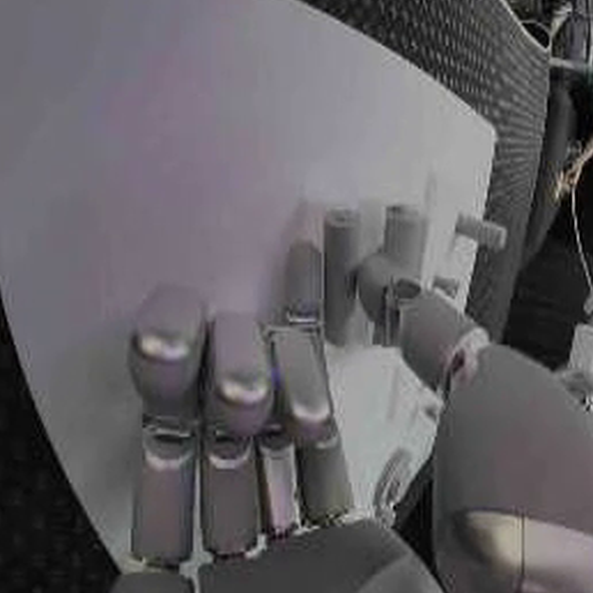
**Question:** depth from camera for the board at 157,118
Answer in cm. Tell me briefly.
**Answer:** Looks like 8.9 centimeters.

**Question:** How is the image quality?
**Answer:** The image is blurry and low in resolution, with muted colours.

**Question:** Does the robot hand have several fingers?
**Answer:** Yes, it has several.

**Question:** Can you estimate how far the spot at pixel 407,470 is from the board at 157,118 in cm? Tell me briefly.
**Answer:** The distance is about 33.6 centimeters.

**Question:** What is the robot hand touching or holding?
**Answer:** Seemingly a grey cylindrical piece

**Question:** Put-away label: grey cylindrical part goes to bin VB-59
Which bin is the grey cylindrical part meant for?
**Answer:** Bin VB-59

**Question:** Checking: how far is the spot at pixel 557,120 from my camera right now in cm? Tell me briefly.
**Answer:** 95.6 centimeters or so.

